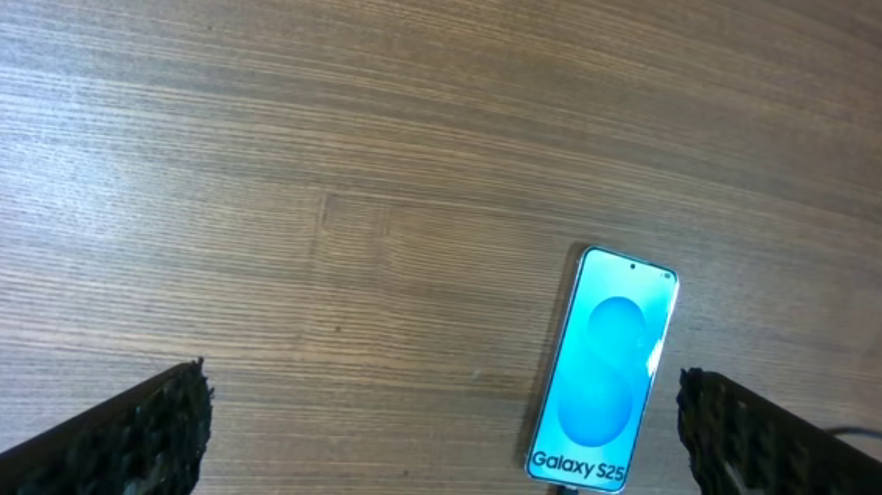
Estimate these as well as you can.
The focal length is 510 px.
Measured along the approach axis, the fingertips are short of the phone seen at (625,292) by 193 millimetres.
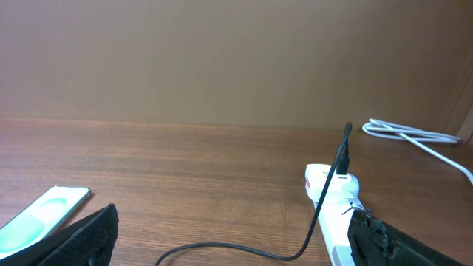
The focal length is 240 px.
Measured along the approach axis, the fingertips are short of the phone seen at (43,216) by 185 millimetres.
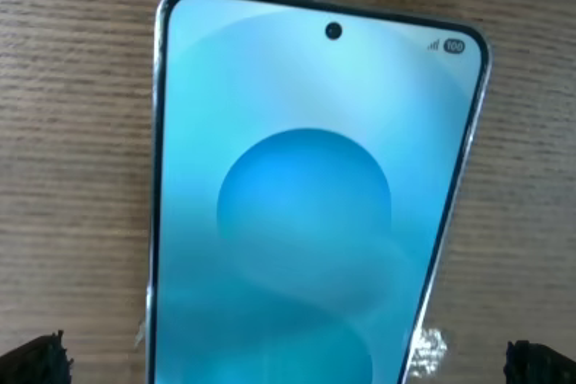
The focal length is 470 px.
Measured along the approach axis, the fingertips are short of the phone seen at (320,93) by 30 millimetres.
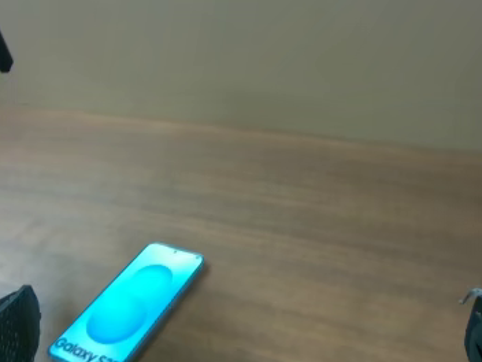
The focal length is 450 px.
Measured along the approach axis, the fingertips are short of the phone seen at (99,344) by 188 millimetres.
